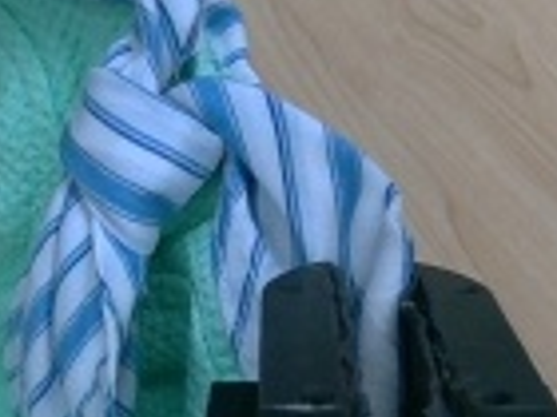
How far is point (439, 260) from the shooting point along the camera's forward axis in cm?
23.4

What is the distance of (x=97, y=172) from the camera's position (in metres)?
0.09

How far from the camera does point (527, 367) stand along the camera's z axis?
0.08 m

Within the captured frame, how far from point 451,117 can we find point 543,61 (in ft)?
0.13

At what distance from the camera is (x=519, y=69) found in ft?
0.88

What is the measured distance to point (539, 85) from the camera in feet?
0.88

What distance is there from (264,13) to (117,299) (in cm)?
18.3

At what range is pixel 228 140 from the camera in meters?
0.10

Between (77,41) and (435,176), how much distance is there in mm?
149

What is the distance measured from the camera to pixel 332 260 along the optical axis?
8.9 centimetres

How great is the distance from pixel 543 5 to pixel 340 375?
238 millimetres

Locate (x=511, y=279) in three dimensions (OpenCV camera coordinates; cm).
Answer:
(6.4, 2.0, 23.4)

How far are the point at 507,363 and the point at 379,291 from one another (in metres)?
0.01

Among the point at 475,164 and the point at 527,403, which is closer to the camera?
the point at 527,403

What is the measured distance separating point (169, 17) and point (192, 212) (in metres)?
0.02

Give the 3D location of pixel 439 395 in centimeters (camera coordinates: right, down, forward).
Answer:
(1.5, 1.7, 7.7)

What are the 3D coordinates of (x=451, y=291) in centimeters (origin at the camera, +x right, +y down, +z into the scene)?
(1.8, 0.9, 8.8)

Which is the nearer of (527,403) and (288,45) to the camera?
(527,403)

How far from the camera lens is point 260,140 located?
0.304 ft

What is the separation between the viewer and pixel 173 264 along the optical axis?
0.330 feet
